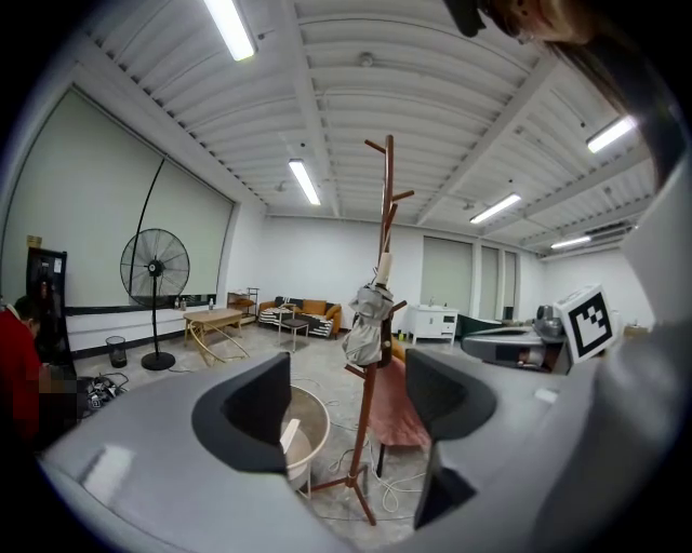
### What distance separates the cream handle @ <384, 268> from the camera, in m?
0.45 metres.

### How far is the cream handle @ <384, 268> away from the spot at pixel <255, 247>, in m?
3.87 metres.

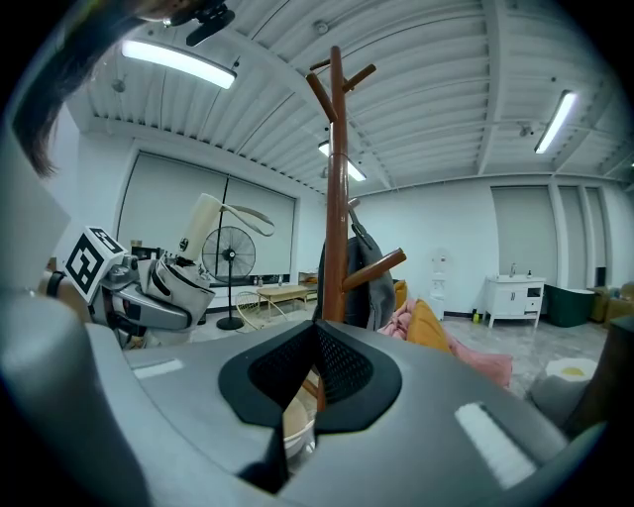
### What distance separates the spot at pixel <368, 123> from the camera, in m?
1.59 metres.

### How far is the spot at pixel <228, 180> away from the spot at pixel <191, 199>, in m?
0.77 metres.

